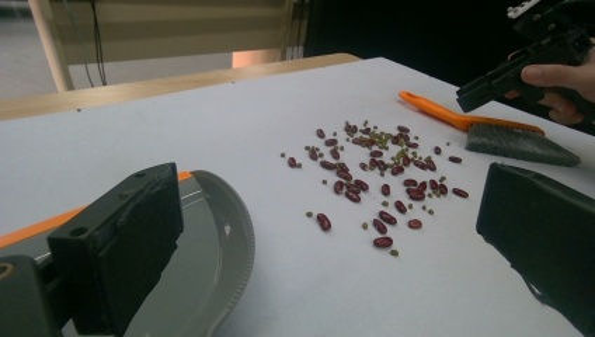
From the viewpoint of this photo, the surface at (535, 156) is 37.8 cm away.
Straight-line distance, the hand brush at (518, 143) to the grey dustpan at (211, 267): 39.9 cm.
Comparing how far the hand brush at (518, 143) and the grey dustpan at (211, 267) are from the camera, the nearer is the grey dustpan.
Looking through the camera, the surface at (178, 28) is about 142.3 cm away.
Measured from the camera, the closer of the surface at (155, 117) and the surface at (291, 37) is the surface at (155, 117).
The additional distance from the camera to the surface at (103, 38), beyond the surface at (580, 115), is 89.3 cm.
